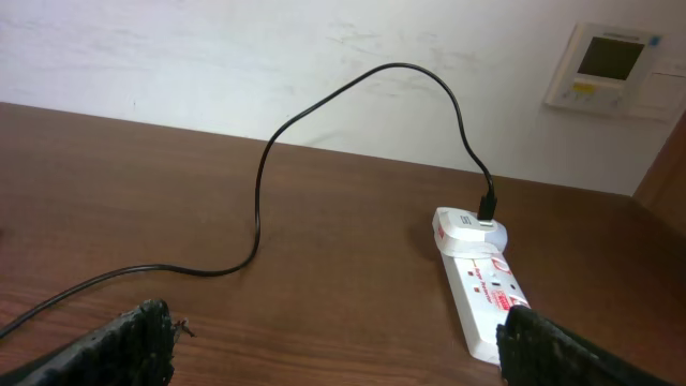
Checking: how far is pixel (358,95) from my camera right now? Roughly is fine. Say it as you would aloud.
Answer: Fifty-eight centimetres.
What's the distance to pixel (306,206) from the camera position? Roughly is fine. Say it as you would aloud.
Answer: Forty-six centimetres.
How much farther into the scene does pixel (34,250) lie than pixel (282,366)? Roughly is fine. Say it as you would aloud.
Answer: Six centimetres.
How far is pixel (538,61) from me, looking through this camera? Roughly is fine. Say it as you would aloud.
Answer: Fifty-five centimetres.
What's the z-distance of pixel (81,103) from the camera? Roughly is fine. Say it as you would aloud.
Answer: Sixty centimetres.
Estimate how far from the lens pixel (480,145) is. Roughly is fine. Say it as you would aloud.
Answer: Sixty-one centimetres.
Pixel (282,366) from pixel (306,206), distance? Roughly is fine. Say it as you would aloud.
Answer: Twenty-three centimetres.
